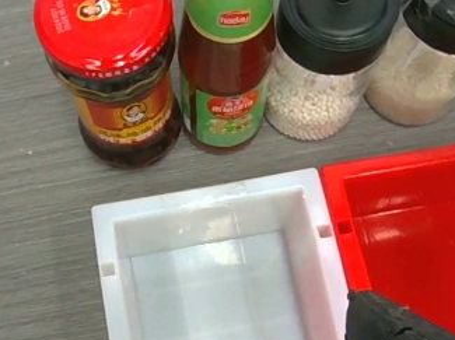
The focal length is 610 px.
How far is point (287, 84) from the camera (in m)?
0.350
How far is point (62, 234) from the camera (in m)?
0.392
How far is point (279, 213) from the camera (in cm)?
34.4
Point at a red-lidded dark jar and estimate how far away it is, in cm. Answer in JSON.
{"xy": [102, 3], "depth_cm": 28.1}
